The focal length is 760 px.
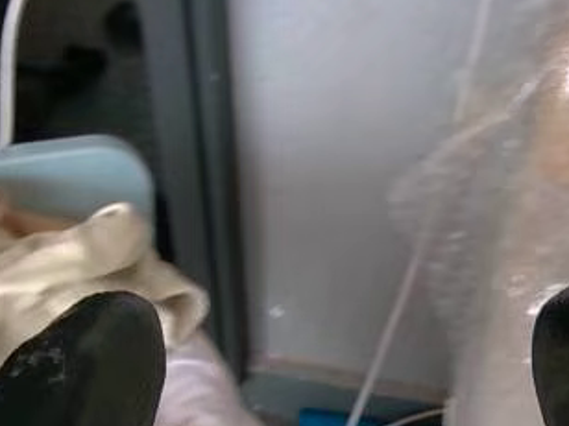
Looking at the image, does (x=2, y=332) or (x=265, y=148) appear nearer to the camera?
(x=2, y=332)

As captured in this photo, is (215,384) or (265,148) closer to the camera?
(215,384)

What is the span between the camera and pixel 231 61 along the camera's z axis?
0.817 m

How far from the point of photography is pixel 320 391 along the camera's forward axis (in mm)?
933

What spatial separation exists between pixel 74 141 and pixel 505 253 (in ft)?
1.114

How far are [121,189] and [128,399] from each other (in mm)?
425

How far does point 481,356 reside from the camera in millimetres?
265

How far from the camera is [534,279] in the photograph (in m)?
0.234

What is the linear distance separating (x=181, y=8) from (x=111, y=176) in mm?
304

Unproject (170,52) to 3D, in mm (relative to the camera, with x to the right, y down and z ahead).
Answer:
(-115, -163, 772)

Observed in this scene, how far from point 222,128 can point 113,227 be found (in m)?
0.454

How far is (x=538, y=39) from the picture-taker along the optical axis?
22.4 cm

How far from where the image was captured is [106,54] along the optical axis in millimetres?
1002

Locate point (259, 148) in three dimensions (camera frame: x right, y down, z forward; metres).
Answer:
(-0.028, -0.074, 0.859)

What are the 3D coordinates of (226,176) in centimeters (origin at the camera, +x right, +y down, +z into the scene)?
(-6.5, -4.2, 84.9)

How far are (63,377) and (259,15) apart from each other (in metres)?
0.744

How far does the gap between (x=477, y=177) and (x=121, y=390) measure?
0.579 feet

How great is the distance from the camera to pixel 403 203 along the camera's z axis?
26.6 cm

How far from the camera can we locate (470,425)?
28.0 centimetres

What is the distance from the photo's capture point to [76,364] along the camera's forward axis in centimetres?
7.5
